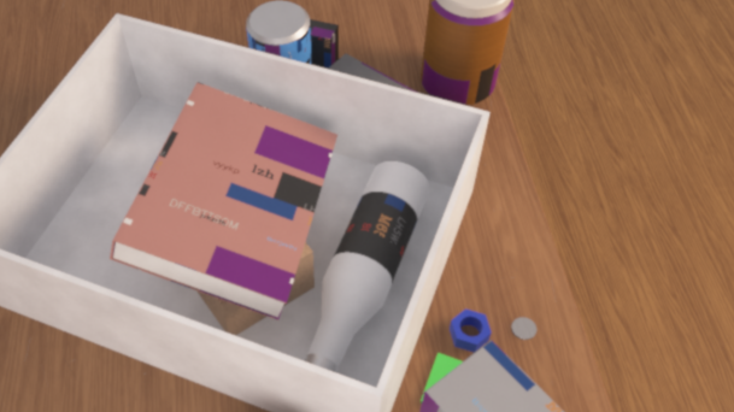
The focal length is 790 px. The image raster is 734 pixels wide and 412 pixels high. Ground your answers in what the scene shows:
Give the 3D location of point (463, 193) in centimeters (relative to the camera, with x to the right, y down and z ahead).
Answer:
(8.8, -1.2, 74.0)

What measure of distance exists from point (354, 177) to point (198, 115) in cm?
18.5

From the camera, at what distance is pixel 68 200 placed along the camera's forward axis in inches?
32.31

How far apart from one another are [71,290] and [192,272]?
0.340ft

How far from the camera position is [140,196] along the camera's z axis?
0.666 m

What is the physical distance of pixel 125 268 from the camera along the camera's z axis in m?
0.774

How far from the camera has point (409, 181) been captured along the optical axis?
2.540ft

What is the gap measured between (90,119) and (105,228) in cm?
11.8

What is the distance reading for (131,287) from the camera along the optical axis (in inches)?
29.95

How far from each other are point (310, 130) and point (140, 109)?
0.234 metres

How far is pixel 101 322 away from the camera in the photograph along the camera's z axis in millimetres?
676

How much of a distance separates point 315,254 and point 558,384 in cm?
25.7

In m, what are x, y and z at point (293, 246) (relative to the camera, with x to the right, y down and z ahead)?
(-0.064, 0.035, 0.688)

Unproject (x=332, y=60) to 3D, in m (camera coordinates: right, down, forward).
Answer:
(-0.040, -0.164, 0.899)

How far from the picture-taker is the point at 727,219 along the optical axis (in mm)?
1832

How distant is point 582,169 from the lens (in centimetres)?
190.8

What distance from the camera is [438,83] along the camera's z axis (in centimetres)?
89.3
